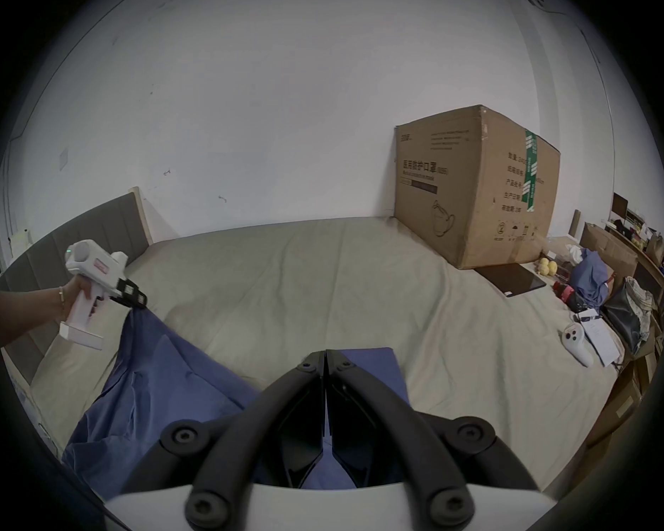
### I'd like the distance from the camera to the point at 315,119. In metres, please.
0.796m

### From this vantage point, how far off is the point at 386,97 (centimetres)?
75.8cm

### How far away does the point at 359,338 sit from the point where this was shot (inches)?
13.7in

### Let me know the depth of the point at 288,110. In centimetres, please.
75.5cm

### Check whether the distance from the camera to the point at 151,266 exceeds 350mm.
yes

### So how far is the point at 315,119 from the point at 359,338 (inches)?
37.3in

